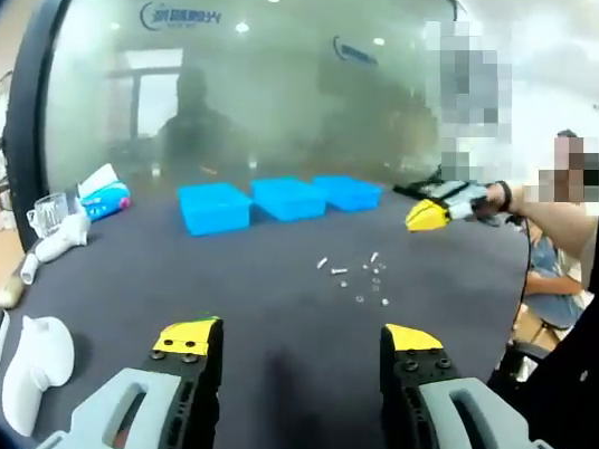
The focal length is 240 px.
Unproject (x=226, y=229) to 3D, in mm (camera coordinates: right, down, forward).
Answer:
(-131, 9, 410)

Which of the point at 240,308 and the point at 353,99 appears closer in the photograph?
the point at 240,308

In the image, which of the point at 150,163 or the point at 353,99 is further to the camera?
the point at 353,99

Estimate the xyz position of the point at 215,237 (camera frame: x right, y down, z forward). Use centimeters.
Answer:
(-14.4, 2.2, 38.8)

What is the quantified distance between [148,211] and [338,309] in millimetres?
484

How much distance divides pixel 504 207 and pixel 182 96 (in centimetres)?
74.5

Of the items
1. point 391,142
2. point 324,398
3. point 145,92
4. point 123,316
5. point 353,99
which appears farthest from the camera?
point 391,142

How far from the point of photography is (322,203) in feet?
1.67

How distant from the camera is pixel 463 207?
27.3cm

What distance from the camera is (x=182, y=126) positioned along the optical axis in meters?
0.54

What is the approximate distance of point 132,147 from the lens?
1.590 feet

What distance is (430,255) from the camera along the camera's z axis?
369 mm

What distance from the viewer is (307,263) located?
1.090 feet

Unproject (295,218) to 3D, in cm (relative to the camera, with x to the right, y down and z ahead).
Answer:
(-0.8, -1.3, 48.9)

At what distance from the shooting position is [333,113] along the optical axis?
0.77 m

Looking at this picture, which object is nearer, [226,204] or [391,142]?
[226,204]

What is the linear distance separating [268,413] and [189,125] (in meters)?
0.64

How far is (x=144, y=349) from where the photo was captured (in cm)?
16.0

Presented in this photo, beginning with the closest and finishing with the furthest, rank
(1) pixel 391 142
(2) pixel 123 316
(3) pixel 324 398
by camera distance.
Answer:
(3) pixel 324 398
(2) pixel 123 316
(1) pixel 391 142

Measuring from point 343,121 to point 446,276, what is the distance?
2.210ft

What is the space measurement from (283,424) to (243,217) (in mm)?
348

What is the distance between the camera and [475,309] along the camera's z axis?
0.23m

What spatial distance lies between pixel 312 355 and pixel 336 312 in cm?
6.6
